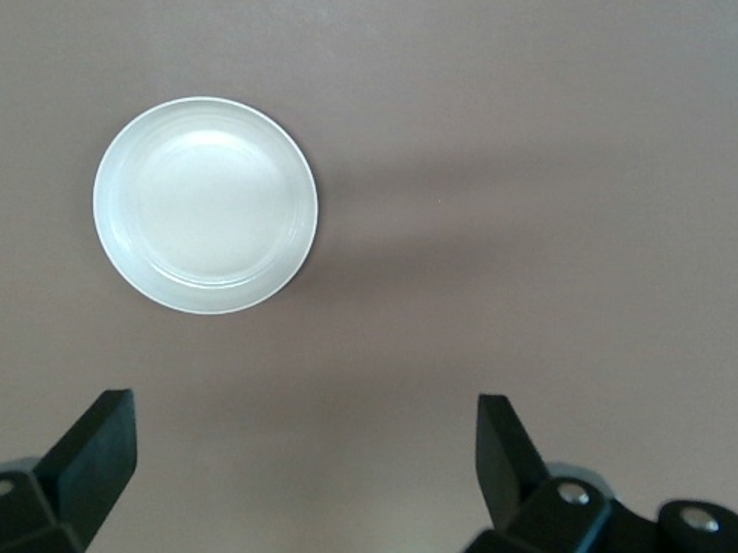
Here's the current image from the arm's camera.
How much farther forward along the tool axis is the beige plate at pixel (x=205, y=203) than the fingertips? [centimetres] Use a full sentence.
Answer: Measured along the approach axis, the fingertips are short of the beige plate at pixel (x=205, y=203) by 37.8 centimetres.
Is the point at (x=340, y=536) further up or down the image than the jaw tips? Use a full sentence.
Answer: In the image, the point at (x=340, y=536) appears further down.
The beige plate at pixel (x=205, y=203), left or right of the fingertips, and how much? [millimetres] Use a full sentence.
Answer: Relative to the jaws, the side-to-side position of the beige plate at pixel (x=205, y=203) is 119 millimetres to the left.
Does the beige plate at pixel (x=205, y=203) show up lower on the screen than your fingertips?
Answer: No.
